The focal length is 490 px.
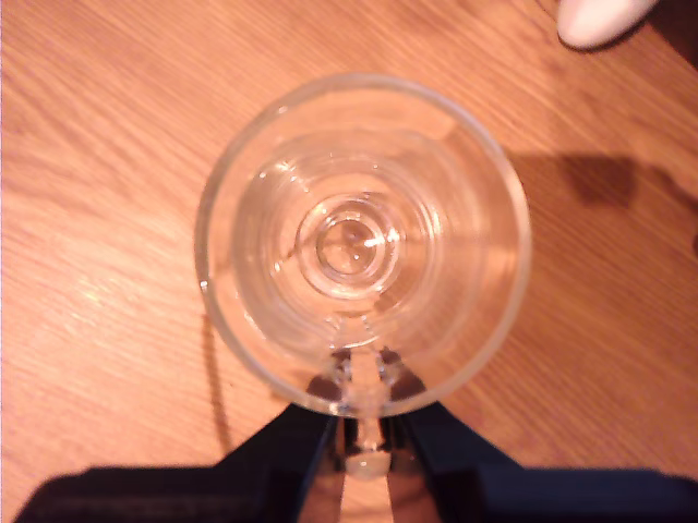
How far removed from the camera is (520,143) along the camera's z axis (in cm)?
21.5

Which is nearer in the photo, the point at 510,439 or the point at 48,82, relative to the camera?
the point at 48,82

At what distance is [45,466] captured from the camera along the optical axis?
196mm

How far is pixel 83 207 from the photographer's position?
0.644ft

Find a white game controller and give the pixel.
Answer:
(600, 16)

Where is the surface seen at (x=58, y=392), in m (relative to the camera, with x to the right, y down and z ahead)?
(-0.117, 0.052, 0.196)

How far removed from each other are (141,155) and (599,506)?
0.642 feet

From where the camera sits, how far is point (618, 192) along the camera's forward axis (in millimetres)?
220

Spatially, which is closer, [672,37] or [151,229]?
[151,229]

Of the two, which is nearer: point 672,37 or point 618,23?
point 618,23

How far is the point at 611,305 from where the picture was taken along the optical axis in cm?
22.0

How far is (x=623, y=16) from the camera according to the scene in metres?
0.19

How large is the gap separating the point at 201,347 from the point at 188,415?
0.03m

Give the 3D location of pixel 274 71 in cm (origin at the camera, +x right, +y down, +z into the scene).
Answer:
(-3.3, -7.8, 20.3)

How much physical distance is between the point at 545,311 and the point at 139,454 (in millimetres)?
179

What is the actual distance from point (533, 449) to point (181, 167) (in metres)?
0.19

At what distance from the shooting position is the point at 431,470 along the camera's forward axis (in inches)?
3.02

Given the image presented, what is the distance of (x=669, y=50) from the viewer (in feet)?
0.73
